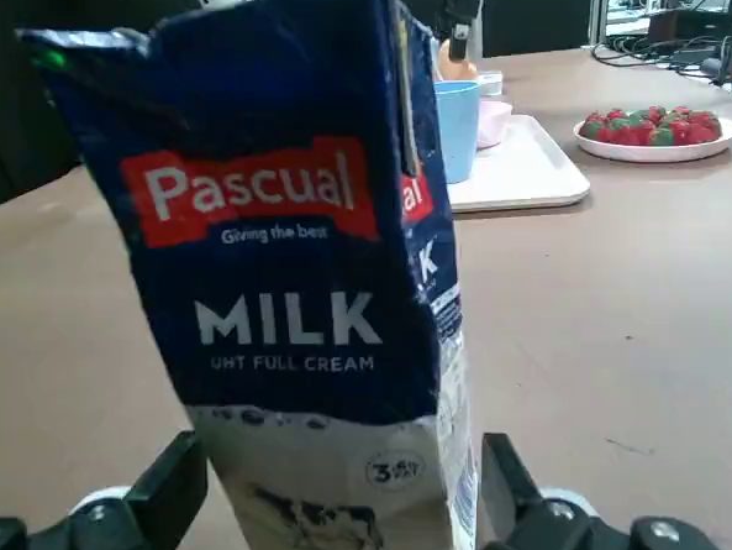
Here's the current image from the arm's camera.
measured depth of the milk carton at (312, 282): 0.10 m
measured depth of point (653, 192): 0.48 m
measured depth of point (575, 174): 0.51 m
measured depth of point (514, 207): 0.47 m
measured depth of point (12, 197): 0.81 m
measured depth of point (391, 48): 0.08 m
